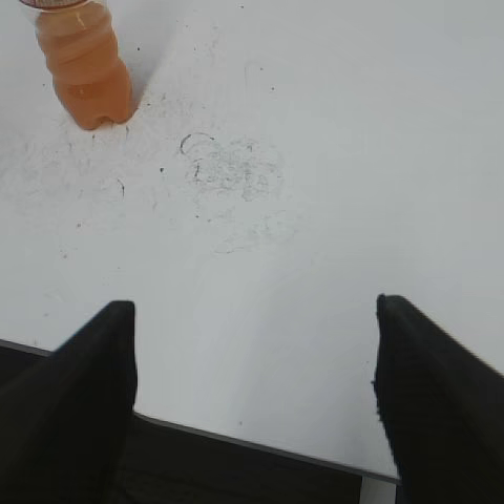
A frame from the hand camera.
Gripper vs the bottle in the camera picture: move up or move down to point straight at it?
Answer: Up
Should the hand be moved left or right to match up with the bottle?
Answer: Left
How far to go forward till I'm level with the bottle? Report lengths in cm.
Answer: 25.7 centimeters
